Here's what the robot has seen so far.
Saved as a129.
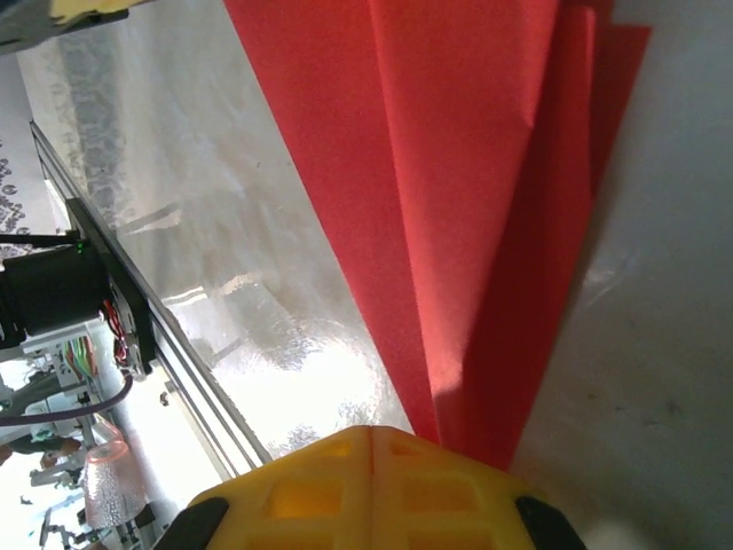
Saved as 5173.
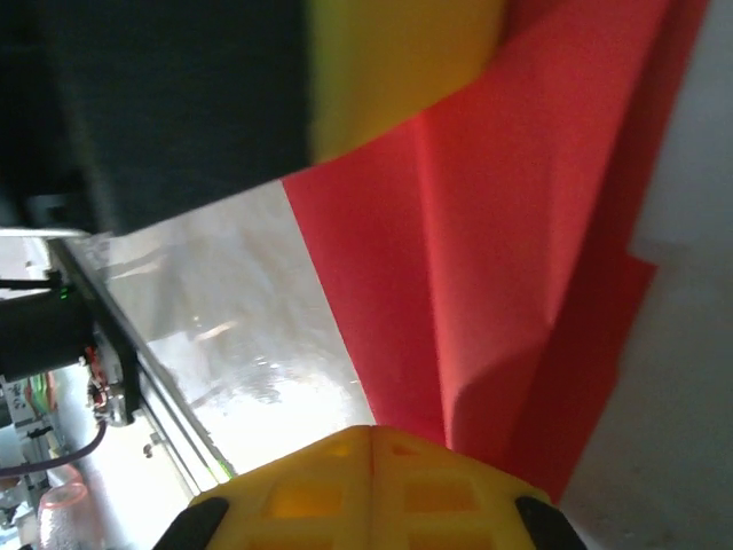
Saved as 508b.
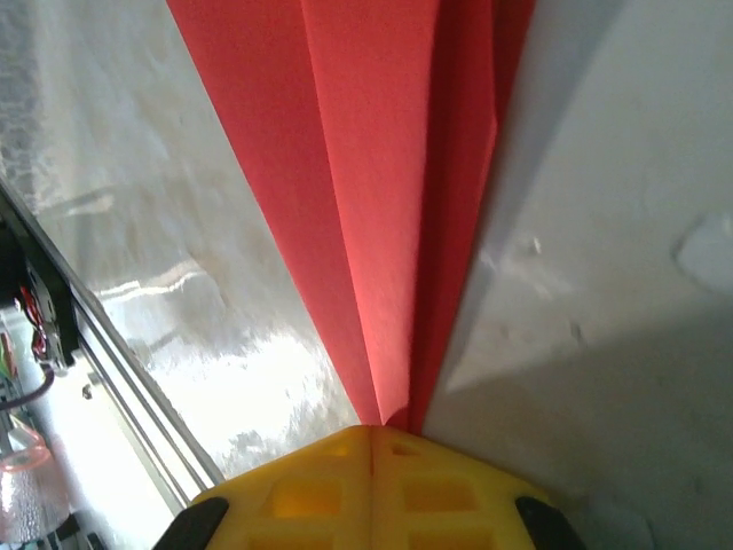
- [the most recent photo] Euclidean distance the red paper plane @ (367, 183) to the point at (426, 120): 1.6 centimeters.
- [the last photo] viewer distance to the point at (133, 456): 27.4 centimeters.
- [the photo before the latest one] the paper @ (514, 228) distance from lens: 8.3 centimeters.
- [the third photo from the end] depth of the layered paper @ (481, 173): 6.9 centimeters.
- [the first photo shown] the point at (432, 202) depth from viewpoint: 7.8 centimeters.
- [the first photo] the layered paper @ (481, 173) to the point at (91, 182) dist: 35.2 centimeters.
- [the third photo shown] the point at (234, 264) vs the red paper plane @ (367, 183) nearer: The red paper plane @ (367, 183).
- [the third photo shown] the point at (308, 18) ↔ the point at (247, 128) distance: 3.0 centimeters.
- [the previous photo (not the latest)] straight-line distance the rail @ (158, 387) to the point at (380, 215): 23.2 centimeters.
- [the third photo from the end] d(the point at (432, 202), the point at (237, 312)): 11.4 centimeters.
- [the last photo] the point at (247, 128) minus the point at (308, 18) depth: 2.3 centimeters.
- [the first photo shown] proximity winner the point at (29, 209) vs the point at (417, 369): The point at (417, 369).
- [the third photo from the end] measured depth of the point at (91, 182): 33.4 centimeters.
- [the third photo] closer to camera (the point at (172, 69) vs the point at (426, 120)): The point at (426, 120).
